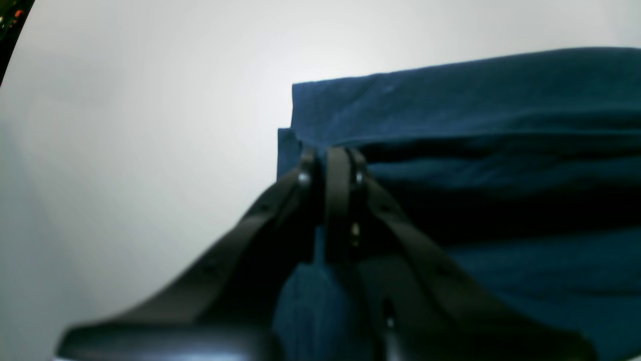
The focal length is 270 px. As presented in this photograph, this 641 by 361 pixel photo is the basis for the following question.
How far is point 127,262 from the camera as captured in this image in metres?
0.211

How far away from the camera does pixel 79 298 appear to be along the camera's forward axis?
0.697ft

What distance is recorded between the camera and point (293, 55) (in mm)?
219

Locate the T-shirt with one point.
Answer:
(475, 126)

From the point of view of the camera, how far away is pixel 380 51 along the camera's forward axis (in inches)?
7.98

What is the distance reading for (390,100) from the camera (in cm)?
17.9

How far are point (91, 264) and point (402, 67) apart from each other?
0.942 feet

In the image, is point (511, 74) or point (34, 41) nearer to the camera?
point (511, 74)

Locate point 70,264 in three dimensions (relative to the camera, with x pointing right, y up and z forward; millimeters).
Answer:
(-212, -67, 222)

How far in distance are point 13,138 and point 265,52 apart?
280 mm

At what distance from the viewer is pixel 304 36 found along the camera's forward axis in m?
0.222

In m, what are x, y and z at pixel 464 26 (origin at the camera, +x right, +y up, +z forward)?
(0.100, 0.112, 0.194)

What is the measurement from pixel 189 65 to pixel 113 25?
117 mm

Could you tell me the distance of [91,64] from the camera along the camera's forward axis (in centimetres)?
26.9

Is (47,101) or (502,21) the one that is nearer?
(502,21)

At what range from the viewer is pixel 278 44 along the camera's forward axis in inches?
8.89

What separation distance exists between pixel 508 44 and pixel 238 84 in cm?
20.0
